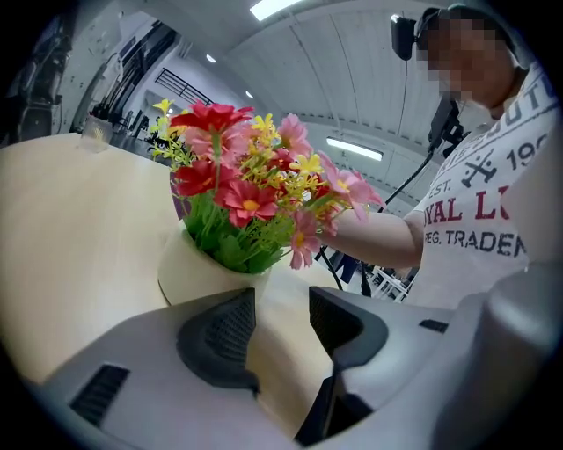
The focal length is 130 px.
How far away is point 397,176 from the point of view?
102.62 inches

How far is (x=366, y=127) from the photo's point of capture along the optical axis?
1.900 meters

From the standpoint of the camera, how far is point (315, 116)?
2.472m

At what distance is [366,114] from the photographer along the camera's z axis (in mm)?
1666

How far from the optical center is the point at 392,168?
248.5 centimetres

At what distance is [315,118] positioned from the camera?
2.468m

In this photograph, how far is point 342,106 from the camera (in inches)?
71.09
